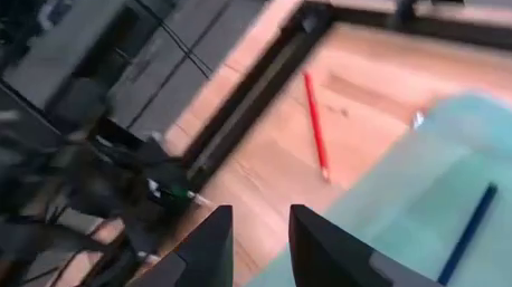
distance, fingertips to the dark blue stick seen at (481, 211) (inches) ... 10.2
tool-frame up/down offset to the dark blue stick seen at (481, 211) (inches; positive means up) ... -3.3
